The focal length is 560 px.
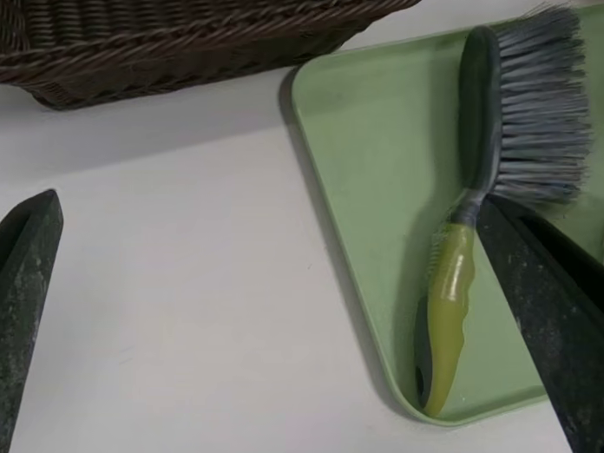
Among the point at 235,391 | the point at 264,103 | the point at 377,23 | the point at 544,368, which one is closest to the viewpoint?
the point at 544,368

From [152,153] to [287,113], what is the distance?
104 mm

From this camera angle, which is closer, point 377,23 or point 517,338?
point 517,338

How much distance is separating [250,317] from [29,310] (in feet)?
0.864

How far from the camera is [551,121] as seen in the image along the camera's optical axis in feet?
1.268

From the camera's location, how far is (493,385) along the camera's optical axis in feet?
1.191

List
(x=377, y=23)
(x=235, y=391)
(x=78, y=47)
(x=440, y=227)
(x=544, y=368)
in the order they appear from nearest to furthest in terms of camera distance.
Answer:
1. (x=544, y=368)
2. (x=78, y=47)
3. (x=235, y=391)
4. (x=440, y=227)
5. (x=377, y=23)

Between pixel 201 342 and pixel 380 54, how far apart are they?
25.5 cm

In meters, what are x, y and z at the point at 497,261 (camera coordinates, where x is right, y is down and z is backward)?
(0.041, 0.007, -0.125)

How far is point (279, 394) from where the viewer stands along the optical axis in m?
0.341

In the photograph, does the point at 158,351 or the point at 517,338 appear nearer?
the point at 158,351

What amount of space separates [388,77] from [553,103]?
0.114m

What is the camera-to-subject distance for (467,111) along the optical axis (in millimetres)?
409

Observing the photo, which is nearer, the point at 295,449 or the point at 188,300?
the point at 295,449

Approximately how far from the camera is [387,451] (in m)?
0.340

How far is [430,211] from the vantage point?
400 mm

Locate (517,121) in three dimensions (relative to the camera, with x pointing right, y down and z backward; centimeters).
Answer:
(13.8, -6.9, -38.5)

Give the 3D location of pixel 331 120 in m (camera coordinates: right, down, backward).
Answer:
(0.020, -0.078, -0.415)

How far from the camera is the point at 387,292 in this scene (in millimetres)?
374

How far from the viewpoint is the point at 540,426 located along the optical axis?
0.359m

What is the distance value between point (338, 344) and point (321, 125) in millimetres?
158

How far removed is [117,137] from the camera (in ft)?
1.269

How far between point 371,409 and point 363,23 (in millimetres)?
247
